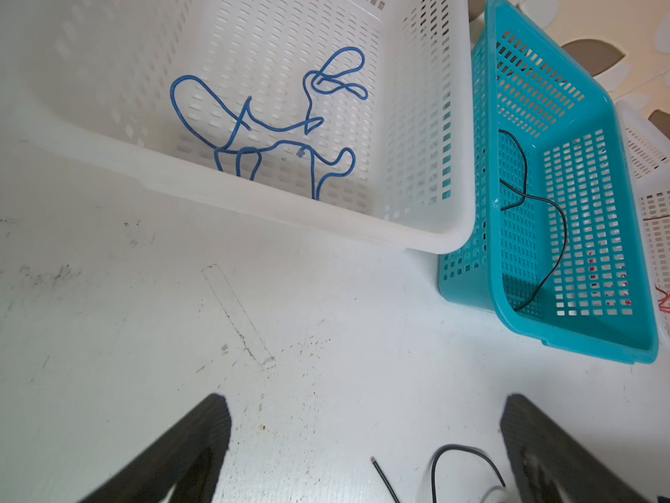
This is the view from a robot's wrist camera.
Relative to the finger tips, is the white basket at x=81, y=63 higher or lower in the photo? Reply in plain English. The white basket at x=81, y=63 is higher in the photo.
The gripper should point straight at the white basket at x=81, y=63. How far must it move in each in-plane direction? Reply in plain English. 14.6 centimetres to the left and 10.3 centimetres up in the tool frame.
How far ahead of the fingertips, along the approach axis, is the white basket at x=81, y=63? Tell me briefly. 10.6 centimetres or so.
